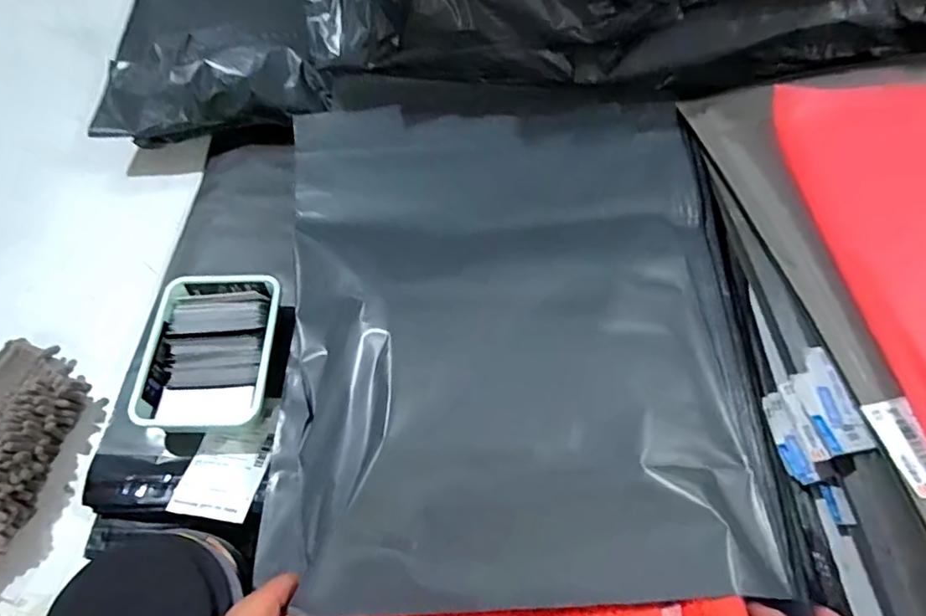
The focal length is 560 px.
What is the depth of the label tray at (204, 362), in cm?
57.8
